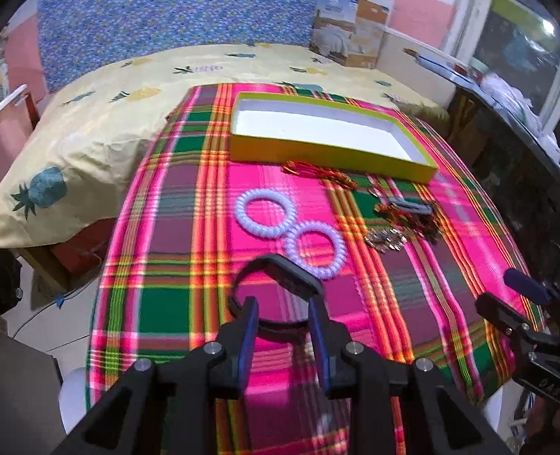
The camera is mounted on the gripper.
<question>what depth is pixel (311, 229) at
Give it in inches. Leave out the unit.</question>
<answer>7.8</answer>
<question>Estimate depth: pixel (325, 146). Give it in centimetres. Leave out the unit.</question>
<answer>23.8</answer>
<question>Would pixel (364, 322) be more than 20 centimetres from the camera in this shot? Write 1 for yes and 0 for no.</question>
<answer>0</answer>
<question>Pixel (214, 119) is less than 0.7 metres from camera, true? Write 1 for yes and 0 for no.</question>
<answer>1</answer>
